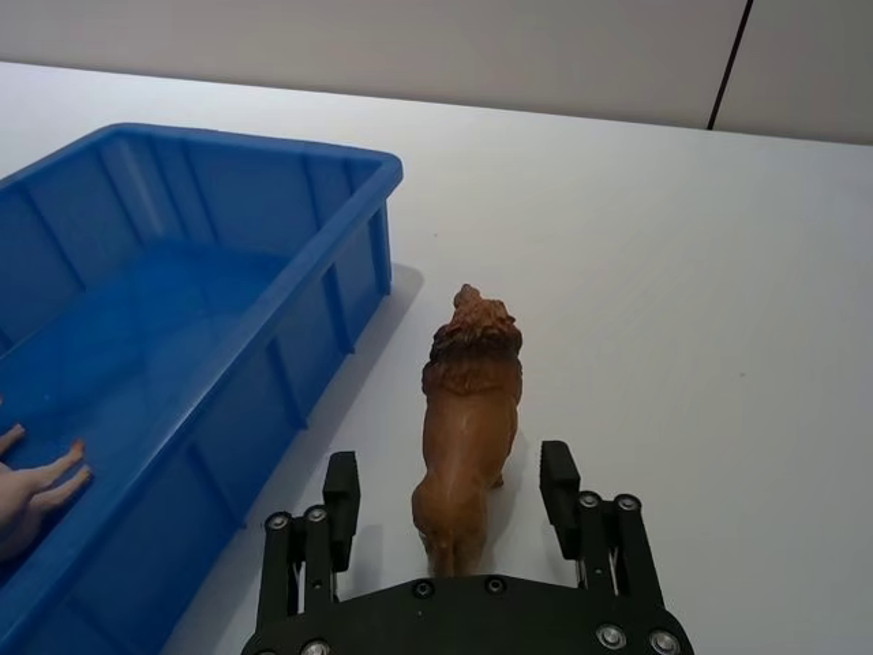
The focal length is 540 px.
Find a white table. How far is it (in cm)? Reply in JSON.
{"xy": [682, 246], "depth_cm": 32.6}
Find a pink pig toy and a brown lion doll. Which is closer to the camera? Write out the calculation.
Pink pig toy: pixel (27, 478), depth: about 18.8 cm
Brown lion doll: pixel (467, 425), depth: about 16.5 cm
Compare the depths: 16.5 < 18.8
Closer: brown lion doll
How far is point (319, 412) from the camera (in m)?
0.235
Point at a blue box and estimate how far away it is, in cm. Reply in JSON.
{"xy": [247, 141], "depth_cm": 28.1}
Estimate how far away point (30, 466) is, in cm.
21.5
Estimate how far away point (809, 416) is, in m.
0.229
